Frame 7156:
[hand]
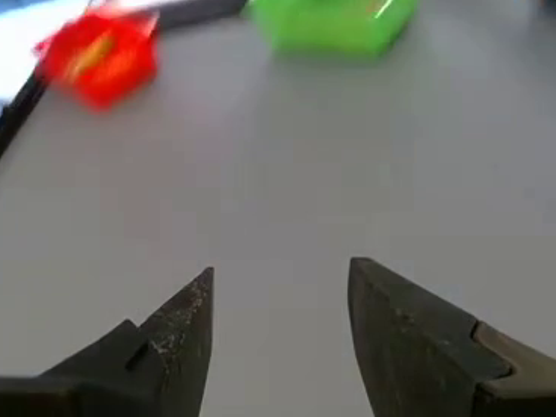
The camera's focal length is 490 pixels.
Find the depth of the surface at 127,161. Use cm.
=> 45.3 centimeters from the camera.
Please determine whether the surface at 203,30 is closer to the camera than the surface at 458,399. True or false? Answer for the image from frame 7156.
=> false
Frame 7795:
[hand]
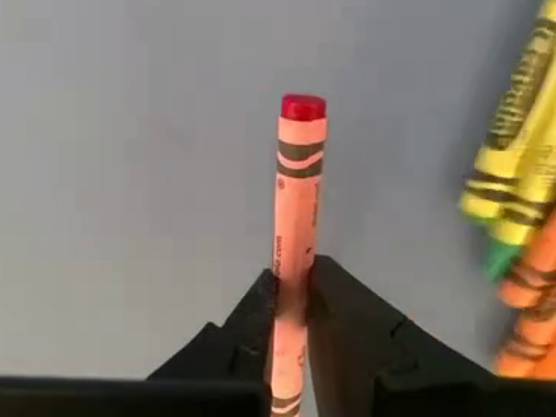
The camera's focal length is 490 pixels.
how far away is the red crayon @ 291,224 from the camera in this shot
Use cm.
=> Somewhere near 9.3 centimeters.
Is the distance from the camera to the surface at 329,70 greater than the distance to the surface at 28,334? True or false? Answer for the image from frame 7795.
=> false
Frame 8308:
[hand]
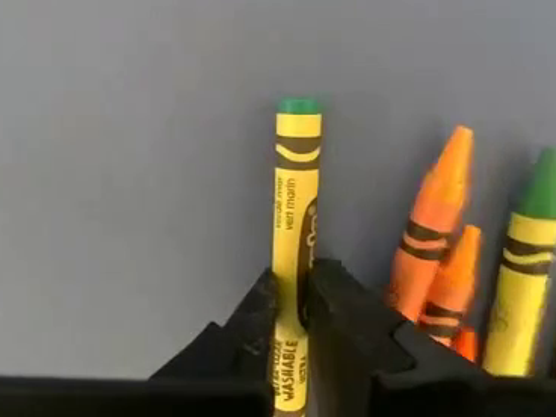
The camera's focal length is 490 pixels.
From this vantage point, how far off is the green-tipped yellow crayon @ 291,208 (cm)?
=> I'd estimate 9.9 centimeters.
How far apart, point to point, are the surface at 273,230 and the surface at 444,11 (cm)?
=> Just about 5.6 centimeters.
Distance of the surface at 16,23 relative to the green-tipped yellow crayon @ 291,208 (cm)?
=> I'd say 7.0 centimeters.
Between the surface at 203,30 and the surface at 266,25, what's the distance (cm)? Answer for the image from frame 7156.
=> Roughly 12.4 centimeters in a straight line.
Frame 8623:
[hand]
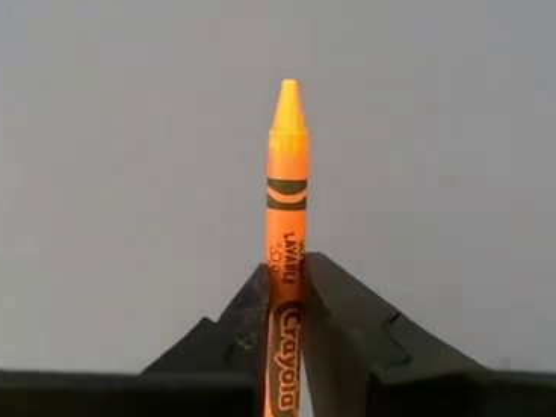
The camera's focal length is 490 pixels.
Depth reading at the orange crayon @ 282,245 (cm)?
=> Approximately 9.9 centimeters.
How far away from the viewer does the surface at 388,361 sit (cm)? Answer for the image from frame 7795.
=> It's roughly 6.4 centimeters from the lens.
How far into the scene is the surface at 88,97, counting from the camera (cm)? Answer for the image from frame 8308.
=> 10.2 centimeters.
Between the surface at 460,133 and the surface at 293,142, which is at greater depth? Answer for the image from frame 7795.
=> The more distant is the surface at 460,133.
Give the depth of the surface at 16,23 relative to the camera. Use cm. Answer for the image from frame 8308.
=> 9.7 centimeters or so.
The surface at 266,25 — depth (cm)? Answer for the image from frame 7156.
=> 51.8 centimeters or so.
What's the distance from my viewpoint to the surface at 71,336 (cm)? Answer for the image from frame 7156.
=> Approximately 32.8 centimeters.
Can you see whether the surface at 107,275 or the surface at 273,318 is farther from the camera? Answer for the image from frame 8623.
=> Looks like the surface at 107,275.
